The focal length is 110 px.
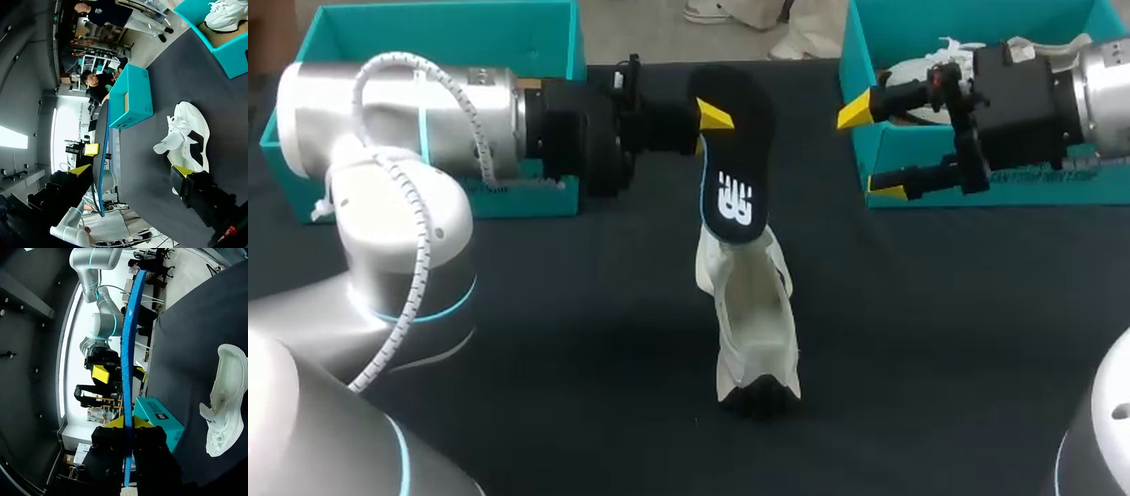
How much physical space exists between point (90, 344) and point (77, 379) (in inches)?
119.51

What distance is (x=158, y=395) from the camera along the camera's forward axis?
677 mm

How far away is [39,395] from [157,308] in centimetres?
459.7

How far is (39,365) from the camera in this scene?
2533mm

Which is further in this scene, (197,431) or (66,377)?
(66,377)

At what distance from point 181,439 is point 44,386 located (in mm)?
3513

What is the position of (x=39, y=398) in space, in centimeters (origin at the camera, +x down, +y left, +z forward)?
(80.7, 267.4, 260.5)

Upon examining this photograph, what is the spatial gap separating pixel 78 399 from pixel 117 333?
2165 mm

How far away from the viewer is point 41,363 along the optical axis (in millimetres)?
2557

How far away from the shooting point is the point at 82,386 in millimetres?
2321

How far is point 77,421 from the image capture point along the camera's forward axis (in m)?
3.26

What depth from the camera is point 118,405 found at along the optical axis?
2.78m

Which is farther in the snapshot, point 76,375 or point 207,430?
point 76,375

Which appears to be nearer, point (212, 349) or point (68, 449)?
point (212, 349)

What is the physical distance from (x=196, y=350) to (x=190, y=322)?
0.509 ft

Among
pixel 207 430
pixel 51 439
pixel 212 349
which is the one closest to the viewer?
pixel 207 430

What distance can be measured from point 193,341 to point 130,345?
44.9cm

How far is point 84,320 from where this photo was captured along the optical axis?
288.1 cm

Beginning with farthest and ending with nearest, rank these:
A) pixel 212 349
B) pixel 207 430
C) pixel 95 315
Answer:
pixel 95 315
pixel 212 349
pixel 207 430

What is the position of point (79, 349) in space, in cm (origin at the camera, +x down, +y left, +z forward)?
(-66.3, 131.7, 298.3)

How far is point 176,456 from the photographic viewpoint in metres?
0.34

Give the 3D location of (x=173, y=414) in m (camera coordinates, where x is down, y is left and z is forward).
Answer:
(0.209, -0.243, 0.467)

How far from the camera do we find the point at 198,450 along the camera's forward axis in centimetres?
24.1
